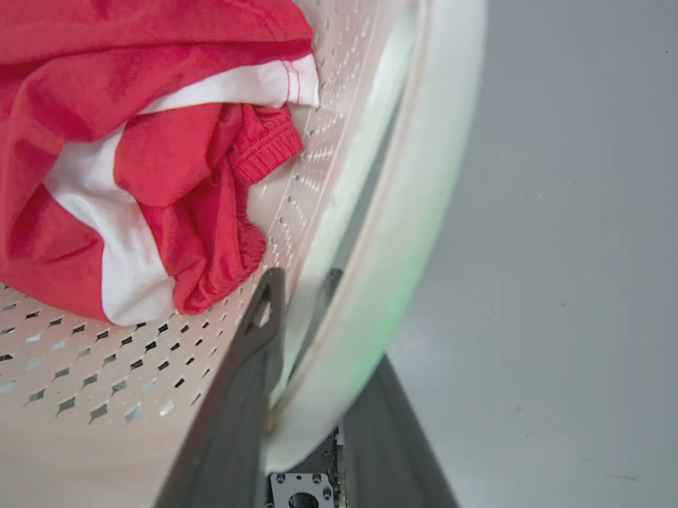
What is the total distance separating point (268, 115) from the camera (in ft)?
0.60

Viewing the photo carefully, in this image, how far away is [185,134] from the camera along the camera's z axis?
0.16 meters

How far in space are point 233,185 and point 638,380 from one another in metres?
0.43

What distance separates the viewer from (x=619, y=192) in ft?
1.23

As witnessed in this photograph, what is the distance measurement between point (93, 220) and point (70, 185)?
0.063ft

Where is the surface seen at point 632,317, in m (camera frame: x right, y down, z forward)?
(0.279, 0.061, 0.381)

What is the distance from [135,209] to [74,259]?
0.127ft

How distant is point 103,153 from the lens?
15.8 cm

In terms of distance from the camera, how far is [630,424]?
0.39 meters

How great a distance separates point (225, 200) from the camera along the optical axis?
18.3 cm

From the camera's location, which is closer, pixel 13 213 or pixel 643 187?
pixel 13 213

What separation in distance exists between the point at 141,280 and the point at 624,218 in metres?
0.42

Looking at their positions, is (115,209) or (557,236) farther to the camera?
(557,236)

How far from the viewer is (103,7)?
14.0cm

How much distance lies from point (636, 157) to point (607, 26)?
0.13 metres

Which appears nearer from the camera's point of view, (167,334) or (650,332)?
(167,334)

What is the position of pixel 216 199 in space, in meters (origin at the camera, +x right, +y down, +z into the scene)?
(-0.063, -0.028, 0.185)

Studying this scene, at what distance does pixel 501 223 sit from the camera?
1.194 ft

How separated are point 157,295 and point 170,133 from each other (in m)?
0.08

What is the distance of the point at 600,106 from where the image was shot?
36.7 centimetres

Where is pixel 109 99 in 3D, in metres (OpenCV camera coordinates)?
(-0.097, -0.065, 0.146)
